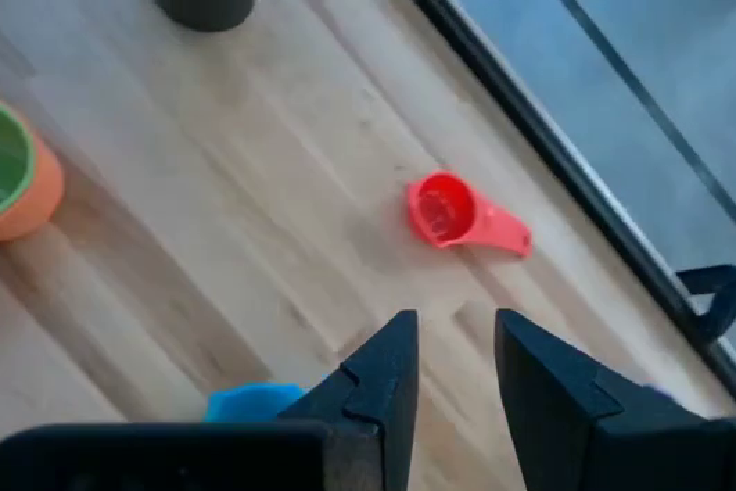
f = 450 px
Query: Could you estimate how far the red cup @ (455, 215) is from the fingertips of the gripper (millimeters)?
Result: 292
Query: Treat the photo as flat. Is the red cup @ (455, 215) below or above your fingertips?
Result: above
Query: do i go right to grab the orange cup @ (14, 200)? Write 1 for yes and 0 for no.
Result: 0
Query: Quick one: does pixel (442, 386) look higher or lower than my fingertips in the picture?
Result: lower
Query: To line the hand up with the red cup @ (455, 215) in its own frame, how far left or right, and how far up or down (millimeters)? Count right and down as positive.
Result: 21, 55
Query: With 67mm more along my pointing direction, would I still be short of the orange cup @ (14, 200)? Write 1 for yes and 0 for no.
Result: 1
